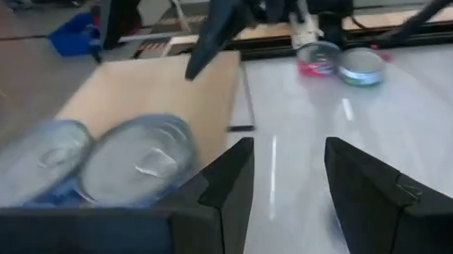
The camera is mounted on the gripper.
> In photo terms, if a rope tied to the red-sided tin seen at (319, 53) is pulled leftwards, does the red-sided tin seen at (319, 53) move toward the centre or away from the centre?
Toward the centre
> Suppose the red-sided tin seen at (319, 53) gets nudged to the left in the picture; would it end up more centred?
Yes
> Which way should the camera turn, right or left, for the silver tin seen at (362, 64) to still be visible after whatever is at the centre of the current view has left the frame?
Right
